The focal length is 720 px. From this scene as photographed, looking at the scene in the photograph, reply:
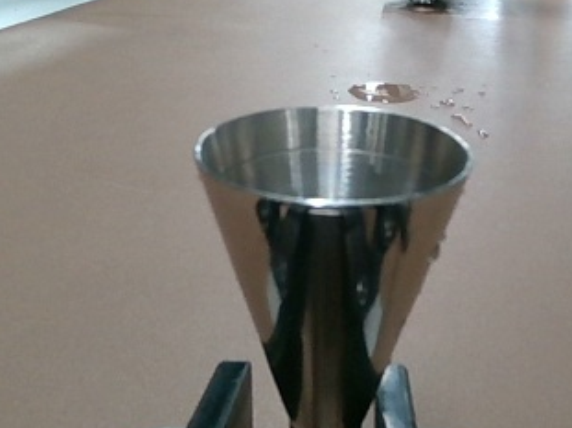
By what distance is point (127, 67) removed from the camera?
2.137ft

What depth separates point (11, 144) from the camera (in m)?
0.462

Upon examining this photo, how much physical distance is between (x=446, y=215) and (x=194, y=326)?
18.5 cm

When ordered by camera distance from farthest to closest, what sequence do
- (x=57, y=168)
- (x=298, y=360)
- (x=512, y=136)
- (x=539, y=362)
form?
1. (x=512, y=136)
2. (x=57, y=168)
3. (x=539, y=362)
4. (x=298, y=360)

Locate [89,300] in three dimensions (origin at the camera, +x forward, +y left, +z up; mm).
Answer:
(299, 79, -34)

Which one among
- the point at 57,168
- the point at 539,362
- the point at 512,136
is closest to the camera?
the point at 539,362

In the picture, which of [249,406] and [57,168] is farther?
[57,168]

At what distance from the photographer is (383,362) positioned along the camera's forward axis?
0.127 metres

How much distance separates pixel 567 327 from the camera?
28.2 cm

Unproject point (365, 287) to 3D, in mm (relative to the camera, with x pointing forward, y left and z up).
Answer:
(110, -12, -11)

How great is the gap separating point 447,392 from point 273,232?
163 millimetres

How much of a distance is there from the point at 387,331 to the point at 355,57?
2.078 feet

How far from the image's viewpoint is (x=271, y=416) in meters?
0.237

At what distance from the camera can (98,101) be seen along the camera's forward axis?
21.72 inches

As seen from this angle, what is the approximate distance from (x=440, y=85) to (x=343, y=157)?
0.517 metres

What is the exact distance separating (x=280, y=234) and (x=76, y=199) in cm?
30.2

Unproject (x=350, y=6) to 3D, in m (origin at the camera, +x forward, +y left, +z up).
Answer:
(1.043, -0.096, 0.311)

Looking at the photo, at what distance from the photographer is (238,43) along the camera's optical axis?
2.535 ft

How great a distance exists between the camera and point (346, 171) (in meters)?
0.141

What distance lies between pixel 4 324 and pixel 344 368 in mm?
199

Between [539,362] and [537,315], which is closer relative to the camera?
[539,362]

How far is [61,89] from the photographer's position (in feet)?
1.905
